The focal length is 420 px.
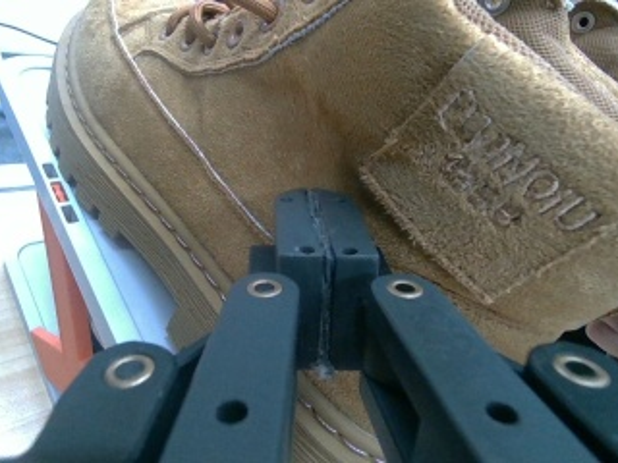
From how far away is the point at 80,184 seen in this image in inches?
6.74

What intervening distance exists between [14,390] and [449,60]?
314 mm

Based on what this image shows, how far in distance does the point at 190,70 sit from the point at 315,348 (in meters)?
0.110

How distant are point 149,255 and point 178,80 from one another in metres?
0.066

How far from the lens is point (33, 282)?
0.302m

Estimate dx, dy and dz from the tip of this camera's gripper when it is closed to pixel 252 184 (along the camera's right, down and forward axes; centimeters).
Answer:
(-1.7, -1.1, 3.3)

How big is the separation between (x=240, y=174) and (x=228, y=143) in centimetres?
1.2

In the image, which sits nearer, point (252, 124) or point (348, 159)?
point (348, 159)

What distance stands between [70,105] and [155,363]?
0.159 metres

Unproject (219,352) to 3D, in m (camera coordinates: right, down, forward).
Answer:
(-0.013, 0.018, 0.060)

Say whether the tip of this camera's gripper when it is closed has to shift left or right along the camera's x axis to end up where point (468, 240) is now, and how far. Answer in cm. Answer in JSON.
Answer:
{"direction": "right", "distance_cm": 4.4}

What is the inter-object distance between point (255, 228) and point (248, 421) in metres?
0.091

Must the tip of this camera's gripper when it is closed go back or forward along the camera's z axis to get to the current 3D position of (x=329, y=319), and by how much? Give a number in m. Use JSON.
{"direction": "back", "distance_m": 0.017}

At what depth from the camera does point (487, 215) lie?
0.360 feet

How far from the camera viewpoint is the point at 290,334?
6.4 cm

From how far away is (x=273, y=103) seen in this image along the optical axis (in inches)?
5.33

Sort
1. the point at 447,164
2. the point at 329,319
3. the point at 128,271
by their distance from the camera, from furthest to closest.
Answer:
the point at 128,271 > the point at 447,164 > the point at 329,319

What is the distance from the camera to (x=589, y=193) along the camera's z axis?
0.097 m

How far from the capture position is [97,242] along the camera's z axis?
167mm

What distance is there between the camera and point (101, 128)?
0.165 m

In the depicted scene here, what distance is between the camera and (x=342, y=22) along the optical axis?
0.115 meters

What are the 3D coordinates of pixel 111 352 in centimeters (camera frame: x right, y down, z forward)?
(-3.0, 1.8, 6.1)

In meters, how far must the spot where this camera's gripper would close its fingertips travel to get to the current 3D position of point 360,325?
0.034

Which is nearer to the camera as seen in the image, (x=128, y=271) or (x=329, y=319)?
(x=329, y=319)

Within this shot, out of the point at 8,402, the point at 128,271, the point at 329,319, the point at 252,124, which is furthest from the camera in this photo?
the point at 8,402

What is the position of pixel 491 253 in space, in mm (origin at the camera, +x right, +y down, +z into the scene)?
(47, 6, 112)

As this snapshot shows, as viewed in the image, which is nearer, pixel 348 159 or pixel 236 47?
pixel 348 159
